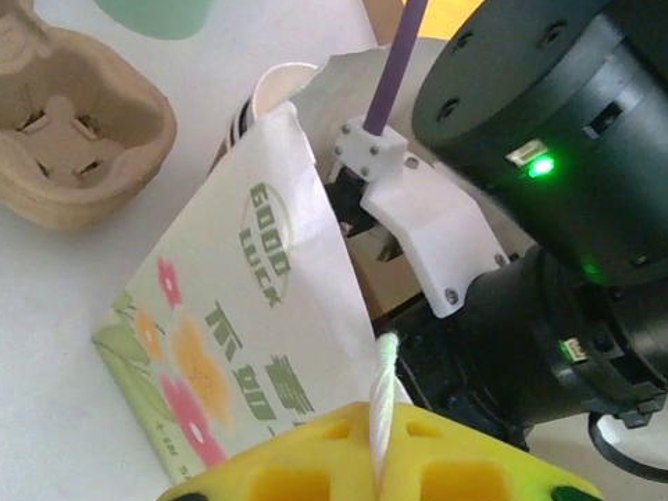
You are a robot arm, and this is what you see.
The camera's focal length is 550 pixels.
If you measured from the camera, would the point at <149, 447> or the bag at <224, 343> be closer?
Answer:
bag at <224, 343>
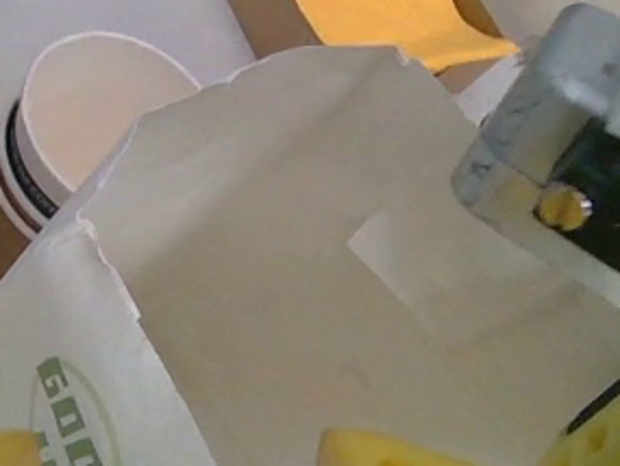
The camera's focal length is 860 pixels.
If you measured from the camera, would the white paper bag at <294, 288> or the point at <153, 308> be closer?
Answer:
white paper bag at <294, 288>
